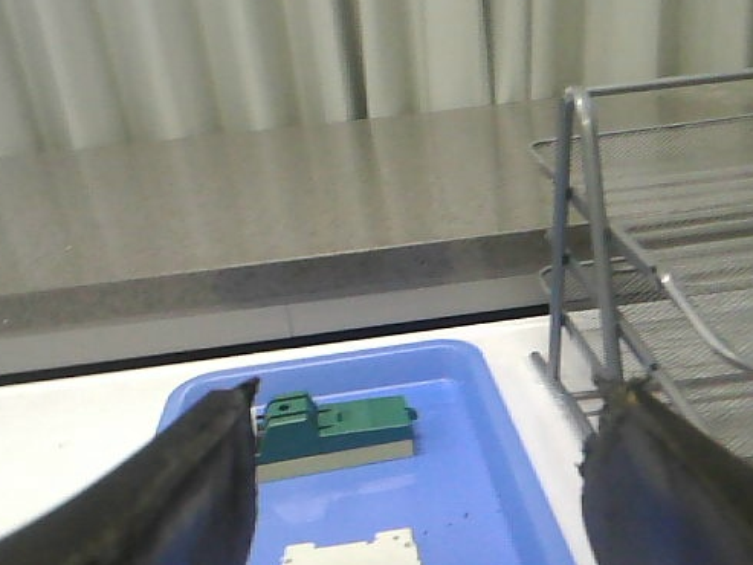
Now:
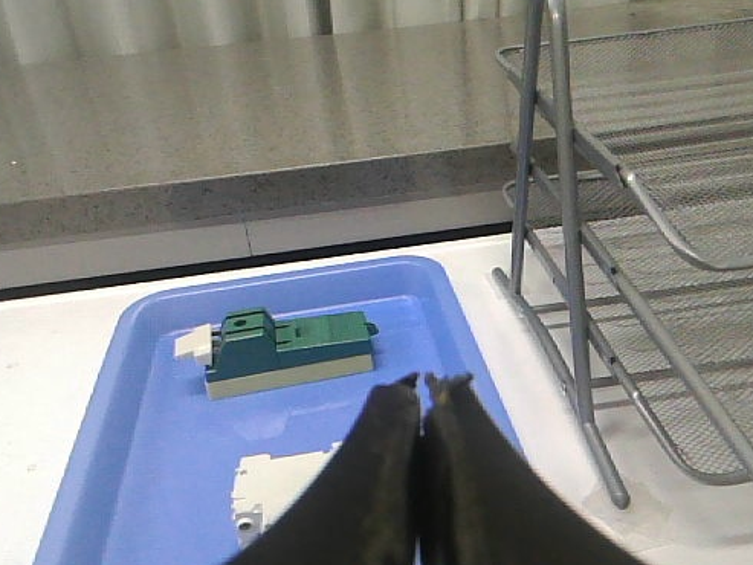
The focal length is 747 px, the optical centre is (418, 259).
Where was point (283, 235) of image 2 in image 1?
[323, 317]
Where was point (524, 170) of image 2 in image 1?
[560, 262]
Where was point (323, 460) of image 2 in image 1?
[367, 551]
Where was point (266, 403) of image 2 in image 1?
[308, 489]
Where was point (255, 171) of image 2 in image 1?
[298, 256]
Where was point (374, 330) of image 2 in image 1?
[414, 415]
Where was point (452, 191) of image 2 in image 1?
[488, 275]
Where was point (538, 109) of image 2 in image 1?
[571, 204]
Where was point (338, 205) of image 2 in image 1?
[376, 288]
